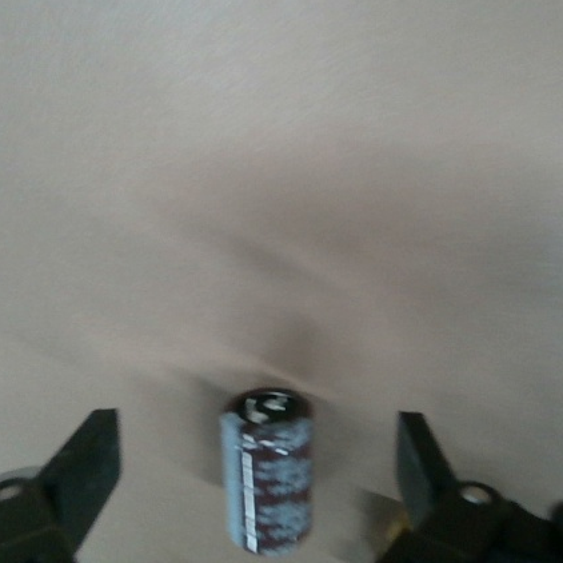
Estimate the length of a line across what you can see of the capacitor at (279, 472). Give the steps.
Physical span: about 2.9 cm
Edge pixels: (224, 472), (311, 472)
Span in the image = 311 - 224 = 87 px
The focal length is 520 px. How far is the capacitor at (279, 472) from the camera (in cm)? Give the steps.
Depth = focal length * physical span / span in the image = 520 * 2.9 / 87 = 17.3 cm
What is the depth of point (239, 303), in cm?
18.4
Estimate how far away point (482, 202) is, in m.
0.17
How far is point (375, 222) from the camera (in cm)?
17.3
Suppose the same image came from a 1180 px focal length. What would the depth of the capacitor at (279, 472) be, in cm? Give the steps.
Depth = focal length * physical span / span in the image = 1180 * 2.9 / 87 = 39.3 cm
